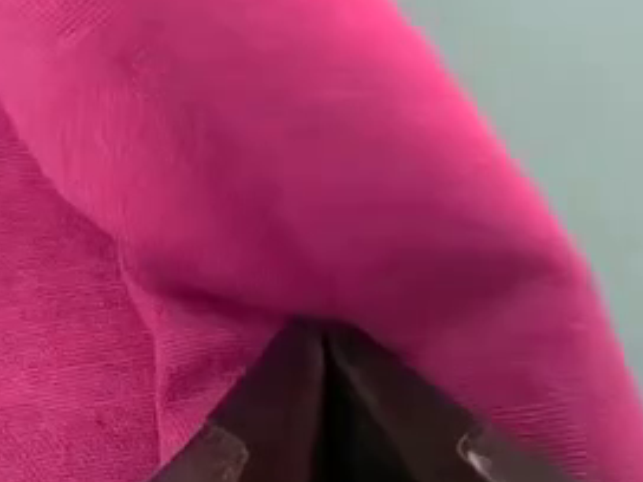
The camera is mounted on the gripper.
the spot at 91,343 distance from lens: 119 millimeters.
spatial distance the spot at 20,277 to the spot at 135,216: 24 millimeters.
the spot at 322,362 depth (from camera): 95 millimeters.
